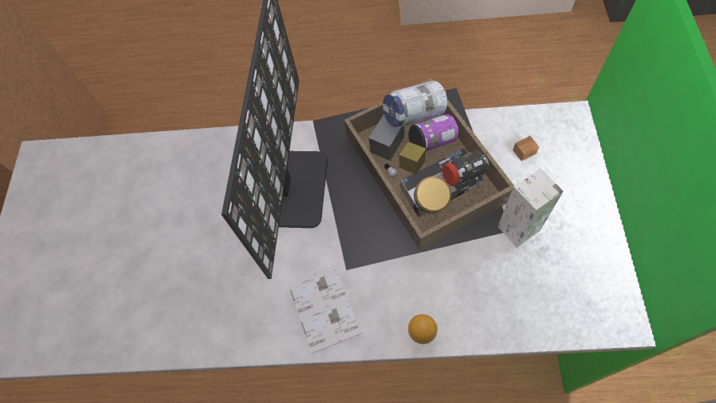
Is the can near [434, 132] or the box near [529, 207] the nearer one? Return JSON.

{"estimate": "box"}

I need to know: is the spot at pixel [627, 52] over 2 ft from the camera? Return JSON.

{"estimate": true}

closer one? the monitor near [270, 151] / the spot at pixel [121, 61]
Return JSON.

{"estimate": "monitor near [270, 151]"}

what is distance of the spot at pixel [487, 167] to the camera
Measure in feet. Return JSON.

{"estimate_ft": 4.1}

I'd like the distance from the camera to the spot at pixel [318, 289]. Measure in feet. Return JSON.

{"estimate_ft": 4.1}

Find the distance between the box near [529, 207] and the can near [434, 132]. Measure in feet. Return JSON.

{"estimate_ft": 1.1}

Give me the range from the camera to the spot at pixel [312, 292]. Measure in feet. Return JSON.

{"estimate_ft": 4.1}

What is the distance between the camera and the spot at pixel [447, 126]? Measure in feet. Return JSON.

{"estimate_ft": 4.4}

